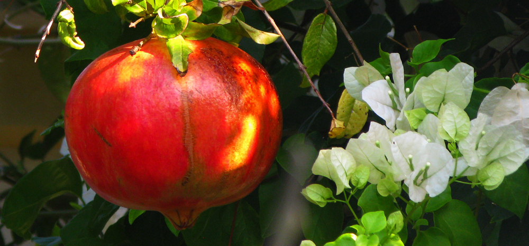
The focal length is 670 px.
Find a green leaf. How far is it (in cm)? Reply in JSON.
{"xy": [318, 45], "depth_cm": 36.8}
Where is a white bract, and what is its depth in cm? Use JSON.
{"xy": [388, 94], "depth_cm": 33.0}
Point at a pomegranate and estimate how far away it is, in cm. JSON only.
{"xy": [174, 128], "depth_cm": 29.2}
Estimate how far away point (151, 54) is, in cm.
30.4
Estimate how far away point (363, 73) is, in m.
0.338
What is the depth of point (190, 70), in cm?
29.8
